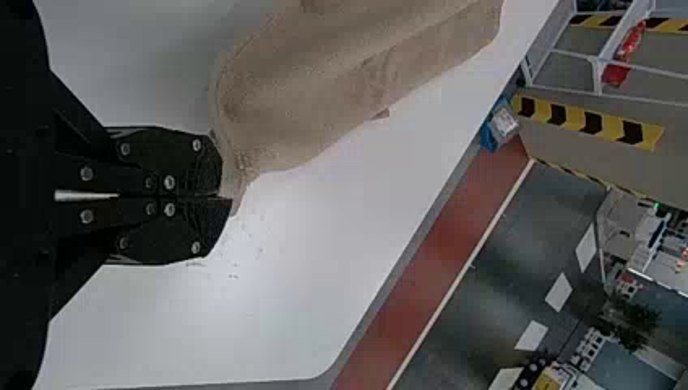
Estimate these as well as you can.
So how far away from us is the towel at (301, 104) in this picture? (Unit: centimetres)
32 centimeters

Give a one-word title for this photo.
Gripping

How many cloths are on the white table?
Just one.

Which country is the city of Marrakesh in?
Morocco.

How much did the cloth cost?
Can't tell from the photo.

